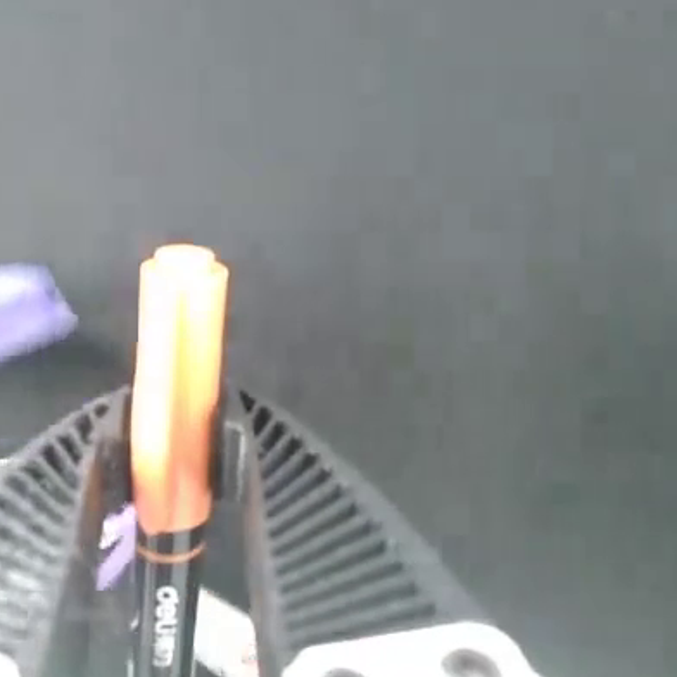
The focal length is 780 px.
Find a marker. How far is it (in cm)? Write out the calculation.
Position in the image: (170, 425)
Edges: (134, 485), (209, 490)
Span in the image = sqrt((209 - 134)^2 + (490 - 485)^2) = 75 px
Physical span: about 1.3 cm
Depth = focal length * physical span / span in the image = 780 * 1.3 / 75 = 13.5 cm
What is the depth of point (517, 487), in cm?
26.1
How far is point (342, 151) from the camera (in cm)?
30.3
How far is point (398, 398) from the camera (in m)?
0.275
